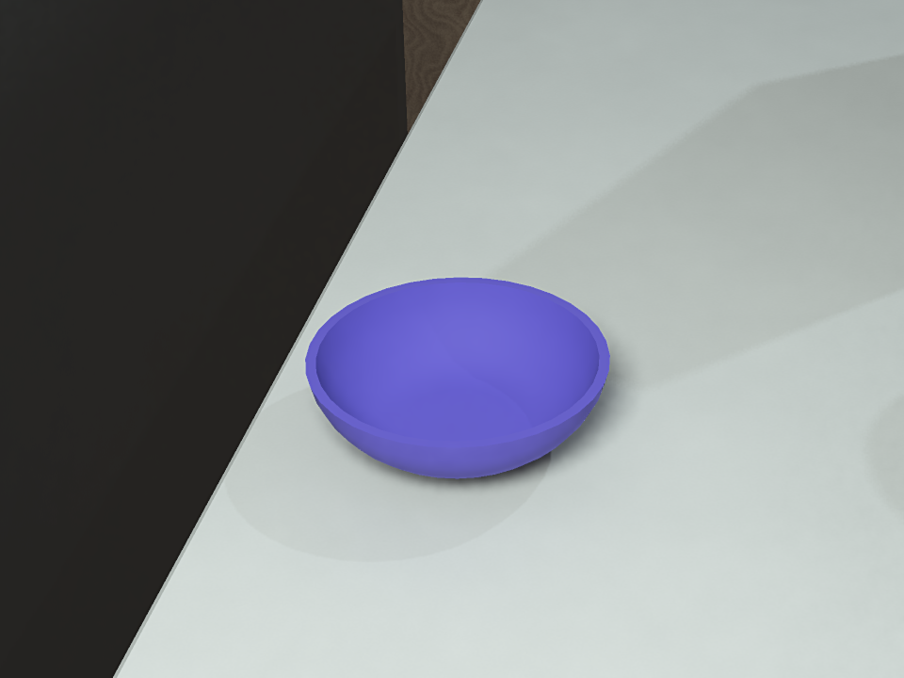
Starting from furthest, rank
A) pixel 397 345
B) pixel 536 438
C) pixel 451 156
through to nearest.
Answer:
pixel 451 156 → pixel 397 345 → pixel 536 438

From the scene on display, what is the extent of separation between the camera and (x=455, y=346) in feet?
1.93

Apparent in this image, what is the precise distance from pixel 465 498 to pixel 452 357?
0.197 ft

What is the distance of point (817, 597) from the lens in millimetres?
505

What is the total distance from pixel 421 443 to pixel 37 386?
279 mm

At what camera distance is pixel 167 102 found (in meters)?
0.86

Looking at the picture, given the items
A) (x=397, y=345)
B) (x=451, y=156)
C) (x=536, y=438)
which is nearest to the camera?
(x=536, y=438)

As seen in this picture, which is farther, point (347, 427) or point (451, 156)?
point (451, 156)

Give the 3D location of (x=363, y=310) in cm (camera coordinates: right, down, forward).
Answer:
(-2.6, -0.8, 57.9)

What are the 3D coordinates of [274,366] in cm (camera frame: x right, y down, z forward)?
(-9.5, 1.5, 105.8)

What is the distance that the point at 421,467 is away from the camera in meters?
0.53

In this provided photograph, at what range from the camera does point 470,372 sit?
585 millimetres

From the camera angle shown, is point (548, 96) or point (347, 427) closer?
point (347, 427)

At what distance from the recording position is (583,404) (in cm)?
53.3

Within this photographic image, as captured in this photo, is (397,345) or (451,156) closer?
(397,345)

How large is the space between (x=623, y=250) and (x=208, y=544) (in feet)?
0.64

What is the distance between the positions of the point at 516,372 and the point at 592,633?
0.359ft

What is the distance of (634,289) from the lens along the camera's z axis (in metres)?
0.63

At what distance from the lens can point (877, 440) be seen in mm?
561

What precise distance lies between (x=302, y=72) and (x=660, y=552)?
0.58 meters

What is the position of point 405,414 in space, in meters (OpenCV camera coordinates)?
(-0.013, 0.022, 0.569)

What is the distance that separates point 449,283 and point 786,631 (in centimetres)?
15.5

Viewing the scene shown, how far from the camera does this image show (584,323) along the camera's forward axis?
22.33 inches
